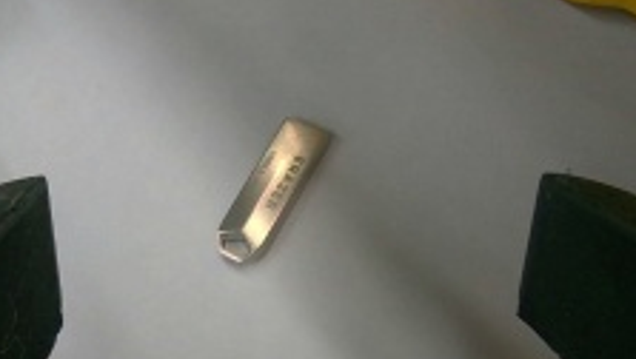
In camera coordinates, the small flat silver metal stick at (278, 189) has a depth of 15.1 cm.
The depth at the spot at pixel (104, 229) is 15.7 cm.
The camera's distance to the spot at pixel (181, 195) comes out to 15.8 cm.
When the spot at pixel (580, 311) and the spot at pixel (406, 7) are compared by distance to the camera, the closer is the spot at pixel (580, 311).
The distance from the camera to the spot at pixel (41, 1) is 19.9 cm.
